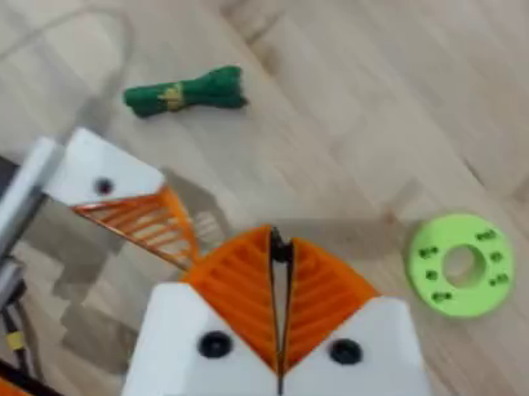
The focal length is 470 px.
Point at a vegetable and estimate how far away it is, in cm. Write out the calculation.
Location: (186, 93)
Opposite edges: (122, 97), (242, 86)
Apparent size = √((242 − 122)² + (97 − 86)²) = 121 px
True size ≈ 10.0 cm
Depth = focal length × true size ÷ apparent size = 470 × 10.0 ÷ 121 = 38.8 cm
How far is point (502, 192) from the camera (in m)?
0.417
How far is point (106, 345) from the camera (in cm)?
42.0
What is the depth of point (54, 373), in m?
0.420
